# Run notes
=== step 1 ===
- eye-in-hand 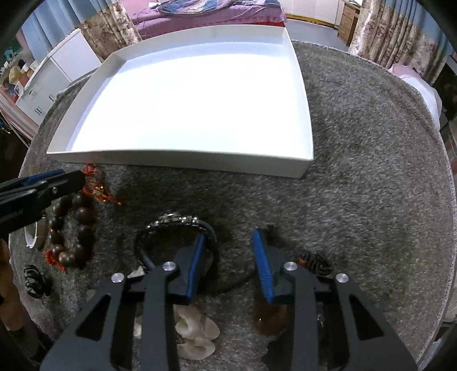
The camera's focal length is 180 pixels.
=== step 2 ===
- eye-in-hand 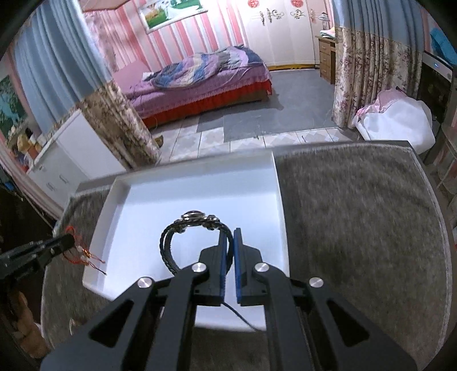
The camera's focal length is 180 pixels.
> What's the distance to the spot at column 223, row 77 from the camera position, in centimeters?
It's roughly 164.5 cm from the lens.
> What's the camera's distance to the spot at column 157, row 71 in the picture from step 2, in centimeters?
I'd say 300.6 cm.
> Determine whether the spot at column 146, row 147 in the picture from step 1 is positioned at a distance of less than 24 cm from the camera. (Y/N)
Y
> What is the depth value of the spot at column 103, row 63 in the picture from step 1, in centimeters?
Roughly 20.9 cm from the viewpoint.
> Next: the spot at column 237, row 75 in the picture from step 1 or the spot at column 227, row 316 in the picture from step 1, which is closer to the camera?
The spot at column 227, row 316 in the picture from step 1 is the nearer one.
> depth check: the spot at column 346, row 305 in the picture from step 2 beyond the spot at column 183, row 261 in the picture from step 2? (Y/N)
N
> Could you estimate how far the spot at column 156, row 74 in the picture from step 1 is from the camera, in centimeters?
20.7 cm, roughly.
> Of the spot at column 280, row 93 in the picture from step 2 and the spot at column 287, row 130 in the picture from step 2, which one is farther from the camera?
It would be the spot at column 280, row 93 in the picture from step 2.
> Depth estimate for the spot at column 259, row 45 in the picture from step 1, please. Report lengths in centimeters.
It's about 20.7 cm away.
